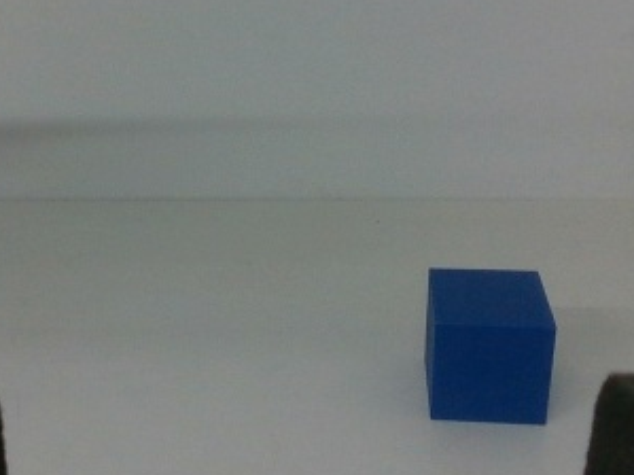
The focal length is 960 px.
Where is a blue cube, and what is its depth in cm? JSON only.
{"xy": [490, 346], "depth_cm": 41.0}
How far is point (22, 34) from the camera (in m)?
0.64
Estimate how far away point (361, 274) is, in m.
0.56
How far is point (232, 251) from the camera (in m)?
0.59
